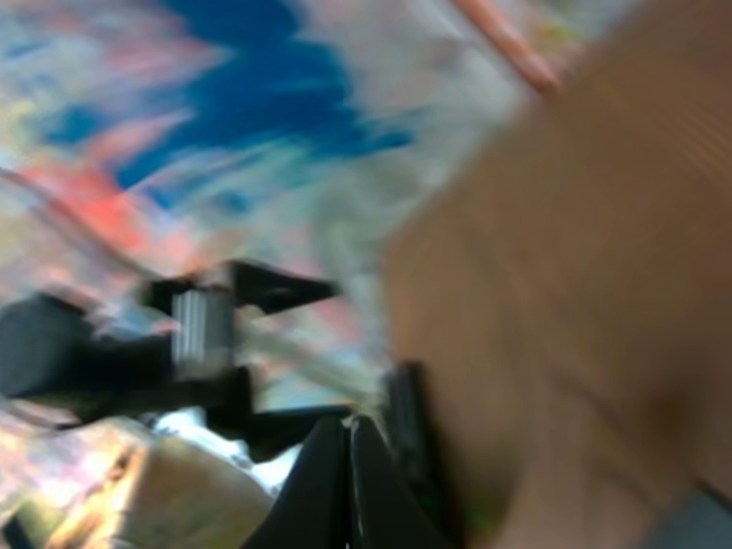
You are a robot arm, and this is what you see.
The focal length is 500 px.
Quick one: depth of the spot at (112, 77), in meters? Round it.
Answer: 0.82
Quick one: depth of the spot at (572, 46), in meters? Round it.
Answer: 0.78
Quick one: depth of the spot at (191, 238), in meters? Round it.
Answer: 1.04
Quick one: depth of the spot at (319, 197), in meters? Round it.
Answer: 0.98
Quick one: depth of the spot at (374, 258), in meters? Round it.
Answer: 1.07
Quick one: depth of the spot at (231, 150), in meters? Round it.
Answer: 0.91
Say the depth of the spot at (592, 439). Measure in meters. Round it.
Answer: 0.45
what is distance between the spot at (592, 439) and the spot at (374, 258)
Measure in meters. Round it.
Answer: 0.68
